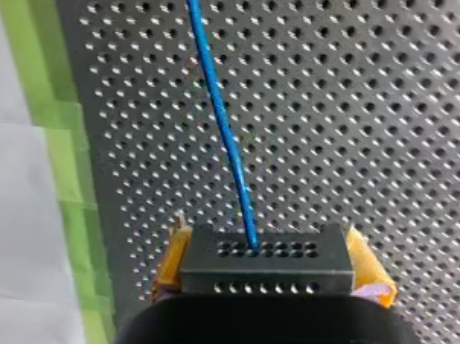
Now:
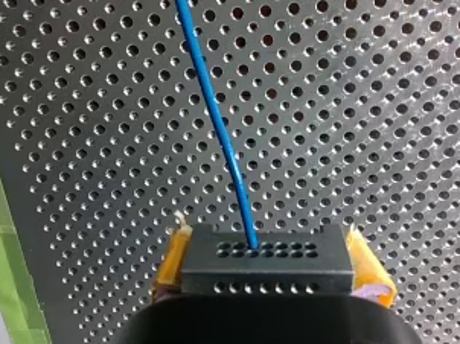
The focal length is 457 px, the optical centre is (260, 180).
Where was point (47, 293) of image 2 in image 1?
[116, 264]
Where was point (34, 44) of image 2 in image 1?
[131, 46]
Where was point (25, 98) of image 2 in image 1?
[119, 93]
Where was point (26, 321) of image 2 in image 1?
[94, 287]
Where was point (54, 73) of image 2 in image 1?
[146, 73]
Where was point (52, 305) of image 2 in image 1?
[119, 275]
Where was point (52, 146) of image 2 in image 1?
[138, 137]
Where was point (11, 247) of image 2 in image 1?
[91, 222]
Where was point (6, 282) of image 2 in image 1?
[83, 252]
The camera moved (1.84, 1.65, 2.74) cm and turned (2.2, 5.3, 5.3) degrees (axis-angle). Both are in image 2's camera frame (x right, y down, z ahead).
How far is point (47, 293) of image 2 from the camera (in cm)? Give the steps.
Same point in image 1: (116, 264)
Lens distortion: small
With the camera's turn undone = (116, 264) rotated by (-2.2, -5.3, -5.3) degrees = (76, 301)
Disparity in x = 76 − 47 = 29 px
Pixels from centre = 76 − 260 = -184 px
Depth = (focal length × move right − pixels from centre × move ahead) ÷ disparity = (457 × 1.84 − (-184) × 2.74) ÷ 29 = (840.88 − (-504.16)) ÷ 29 = 1345.04 ÷ 29 = 46.4 cm
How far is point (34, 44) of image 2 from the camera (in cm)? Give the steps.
Same point in image 1: (131, 46)
Lens distortion: small
With the camera's turn undone = (131, 46) rotated by (-2.2, -5.3, -5.3) degrees = (74, 76)
Disparity in x = 74 − 34 = 40 px
Pixels from centre = 74 − 260 = -186 px
Depth = (focal length × move right − pixels from centre × move ahead) ÷ disparity = (457 × 1.84 − (-186) × 2.74) ÷ 40 = (840.88 − (-509.64)) ÷ 40 = 1350.52 ÷ 40 = 33.8 cm
